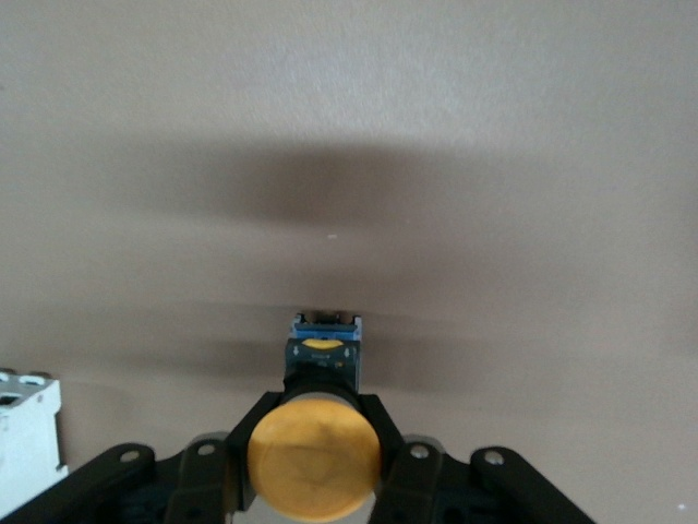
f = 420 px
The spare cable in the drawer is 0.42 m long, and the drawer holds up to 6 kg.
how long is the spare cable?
The spare cable is 0.42 m long.
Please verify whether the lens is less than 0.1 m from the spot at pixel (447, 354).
No.
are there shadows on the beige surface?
Yes, there are soft dark shadows across it.
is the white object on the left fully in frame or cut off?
It's cut off by the left edge of the frame.
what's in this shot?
A plain beige surface with soft shadows, black gripper parts with a round yellow-orange piece and a small blue part at the bottom, and a white object at the left edge.
